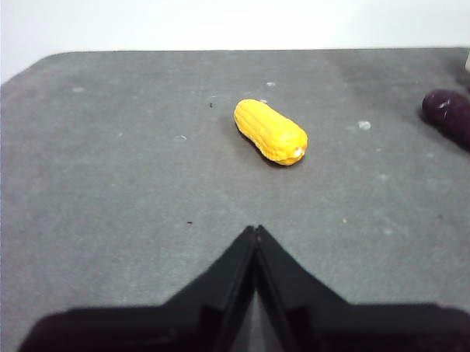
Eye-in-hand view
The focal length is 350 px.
### lateral delta fingertips to the purple eggplant
Give it in inches. No need to be exact.
Right 9 inches.

### How far must I push the gripper forward so the fingertips line up with the purple eggplant in inches? No need to be exact.
Approx. 12 inches.

